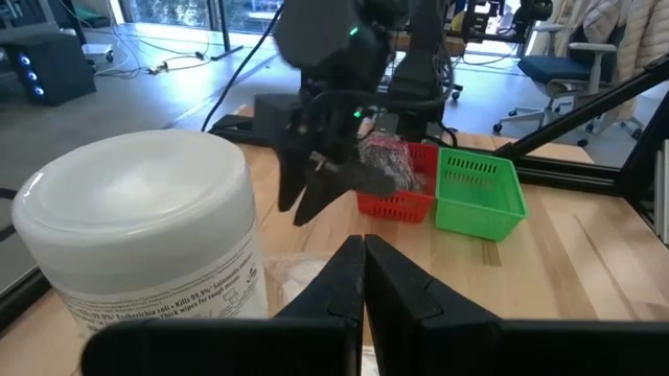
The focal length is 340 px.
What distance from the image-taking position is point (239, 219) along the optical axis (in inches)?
6.66

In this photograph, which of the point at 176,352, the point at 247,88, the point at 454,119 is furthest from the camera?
the point at 247,88

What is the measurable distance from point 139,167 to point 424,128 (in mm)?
487

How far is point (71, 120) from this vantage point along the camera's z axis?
8.846ft

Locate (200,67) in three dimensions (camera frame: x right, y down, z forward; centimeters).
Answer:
(-162.5, -147.9, 401.3)

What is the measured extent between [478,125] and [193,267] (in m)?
2.870

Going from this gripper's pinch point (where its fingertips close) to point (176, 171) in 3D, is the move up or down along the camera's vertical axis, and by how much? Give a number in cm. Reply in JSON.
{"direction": "up", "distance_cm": 2.9}

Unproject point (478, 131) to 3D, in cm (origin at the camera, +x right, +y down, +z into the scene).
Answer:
(109.5, -46.7, 261.1)

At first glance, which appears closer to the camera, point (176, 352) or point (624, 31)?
point (176, 352)

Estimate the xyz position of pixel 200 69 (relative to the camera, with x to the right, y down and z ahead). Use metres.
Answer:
(-1.594, -1.426, 3.936)

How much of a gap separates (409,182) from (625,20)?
2.600m

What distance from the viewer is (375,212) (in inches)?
19.03

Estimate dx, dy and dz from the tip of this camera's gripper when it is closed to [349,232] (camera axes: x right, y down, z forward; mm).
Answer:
(8, 36, 350)

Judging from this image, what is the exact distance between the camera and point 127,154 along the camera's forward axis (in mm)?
183

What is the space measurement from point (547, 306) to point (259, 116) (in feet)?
1.197

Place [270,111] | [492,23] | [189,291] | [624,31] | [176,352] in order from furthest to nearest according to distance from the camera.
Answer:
[624,31]
[492,23]
[270,111]
[189,291]
[176,352]

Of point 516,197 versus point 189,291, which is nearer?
point 189,291

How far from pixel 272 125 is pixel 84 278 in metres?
0.187

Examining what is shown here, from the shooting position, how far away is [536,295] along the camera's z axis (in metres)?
0.382

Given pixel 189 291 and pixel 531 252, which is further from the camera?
pixel 531 252

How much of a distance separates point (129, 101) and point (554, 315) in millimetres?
3579

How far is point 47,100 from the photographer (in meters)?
2.906

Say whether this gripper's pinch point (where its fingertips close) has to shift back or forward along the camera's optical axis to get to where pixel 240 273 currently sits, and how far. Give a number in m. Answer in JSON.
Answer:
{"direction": "forward", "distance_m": 0.072}

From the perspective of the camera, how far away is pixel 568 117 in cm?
50.9

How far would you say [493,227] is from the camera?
0.435 m

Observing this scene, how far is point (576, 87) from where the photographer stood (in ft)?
7.789

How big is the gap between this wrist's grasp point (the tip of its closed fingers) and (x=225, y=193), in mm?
82
